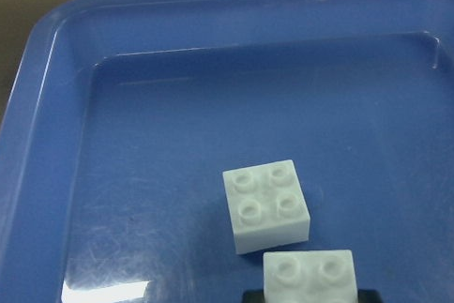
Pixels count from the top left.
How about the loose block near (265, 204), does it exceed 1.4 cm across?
Yes

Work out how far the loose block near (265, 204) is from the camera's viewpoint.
18.2 cm

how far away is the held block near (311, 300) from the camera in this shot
14.5 cm

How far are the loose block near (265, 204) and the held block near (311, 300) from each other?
4.9 cm

